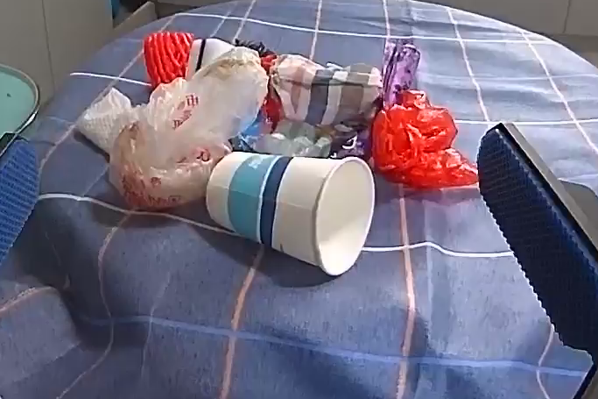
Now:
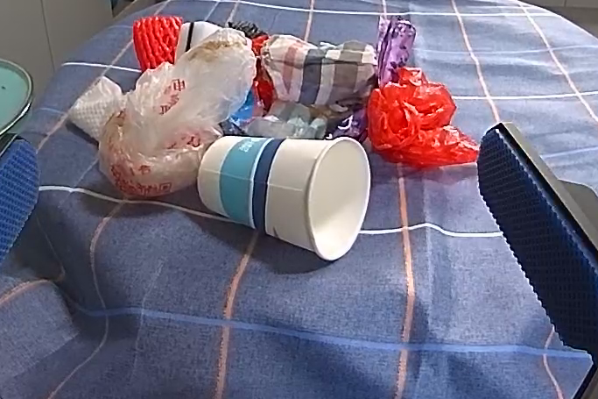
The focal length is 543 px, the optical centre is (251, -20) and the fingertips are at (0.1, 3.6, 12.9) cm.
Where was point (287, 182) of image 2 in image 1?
[296, 199]
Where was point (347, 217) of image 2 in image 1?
[351, 235]
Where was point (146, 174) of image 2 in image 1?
[157, 186]
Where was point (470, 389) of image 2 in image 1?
out of view
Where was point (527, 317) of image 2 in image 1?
[522, 335]
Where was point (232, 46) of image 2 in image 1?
[246, 64]
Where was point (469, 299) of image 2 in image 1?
[467, 317]
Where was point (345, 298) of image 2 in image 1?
[348, 313]
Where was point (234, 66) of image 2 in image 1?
[247, 84]
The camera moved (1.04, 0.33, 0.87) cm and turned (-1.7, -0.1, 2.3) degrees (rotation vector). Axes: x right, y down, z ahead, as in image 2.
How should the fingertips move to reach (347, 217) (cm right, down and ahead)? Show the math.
Match in image 1: (351, 235)
Lens distortion: too large to triangulate
Estimated depth ≈ 28.8 cm
Right of the camera ≈ 5.5 cm
Down from the camera ≈ 13.6 cm
Offset = (right, down, depth) - fingertips = (5.5, 13.6, 28.8) - (0.1, 3.6, 12.9) = (5.4, 10.0, 15.9) cm
Is that point where the fingertips would close? no
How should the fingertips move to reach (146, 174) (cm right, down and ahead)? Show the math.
Match in image 1: (157, 186)
Lens distortion: large, but it mostly cancels out here
Without the rotation = (157, 186) rotated by (1.7, 0.1, -2.3) degrees = (167, 171)
Shift in x = 167 - 146 = 21 px
Pixels from centre = 167 - 251 = -84 px
Depth = (focal length · move right - pixels from centre · move ahead) / shift = (543 · 1.04 - (-84) · 0.87) / 21 = (564.72 - (-73.08)) / 21 = 637.8 / 21 = 30.4 cm
Right of the camera ≈ -6.2 cm
Down from the camera ≈ 11.5 cm
Offset = (right, down, depth) - fingertips = (-6.2, 11.5, 30.4) - (0.1, 3.6, 12.9) = (-6.3, 7.9, 17.5) cm
Is that point where the fingertips would close? no
